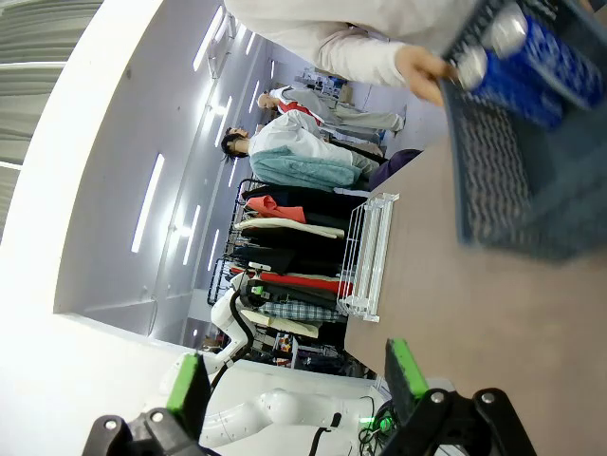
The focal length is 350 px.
**Question:** what depth is the surface at <142, 426> at
Use centimetres.
**Answer:** Looks like 8.7 centimeters.

**Question:** Pick the nearer of the surface at <455, 417> and the surface at <406, 20>.
**Answer:** That would be the surface at <455, 417>.

**Question:** I need to know which is nearer the camera, the surface at <349, 37> or the surface at <464, 437>.
**Answer:** The surface at <464, 437> sits closer.

**Question:** depth of the surface at <122, 438>
Use centimetres.
**Answer:** Approximately 8.0 centimeters.

**Question:** i need the depth for the surface at <590, 334>
Use centimetres.
**Answer:** Estimated at 26.7 centimeters.

**Question:** how far away is the surface at <455, 417> from the surface at <142, 426>
Use centimetres.
**Answer:** ~9.6 centimeters

